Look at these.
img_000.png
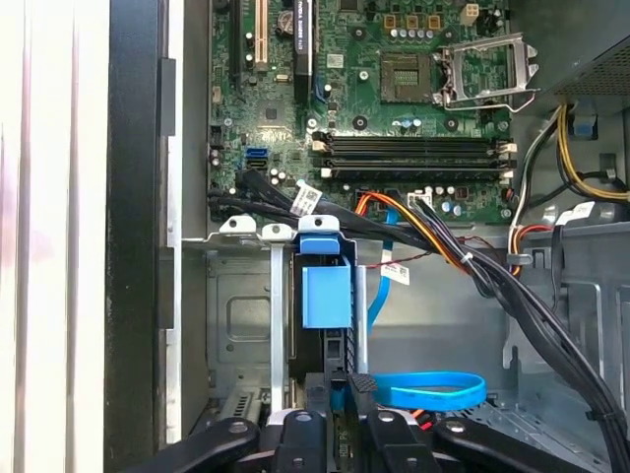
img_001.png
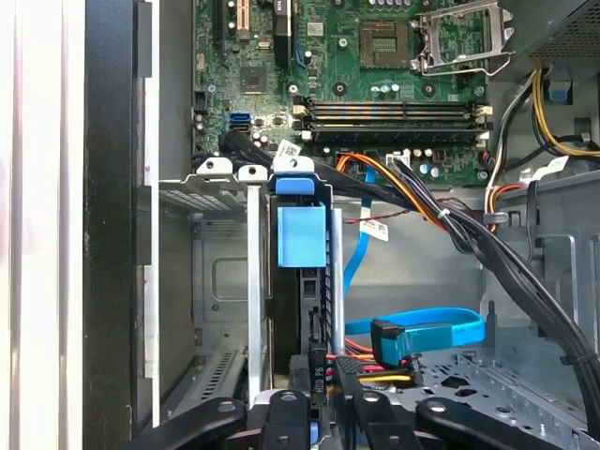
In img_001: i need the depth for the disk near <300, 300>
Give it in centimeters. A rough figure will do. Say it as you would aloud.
seventeen centimetres
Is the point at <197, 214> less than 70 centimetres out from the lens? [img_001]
yes
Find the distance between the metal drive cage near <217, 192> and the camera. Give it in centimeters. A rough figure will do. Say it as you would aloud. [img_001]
twenty centimetres
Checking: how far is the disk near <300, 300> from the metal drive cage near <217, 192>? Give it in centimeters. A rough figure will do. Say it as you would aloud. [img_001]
eight centimetres
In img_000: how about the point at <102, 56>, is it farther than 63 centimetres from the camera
no
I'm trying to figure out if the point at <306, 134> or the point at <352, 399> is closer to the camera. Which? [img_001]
the point at <352, 399>
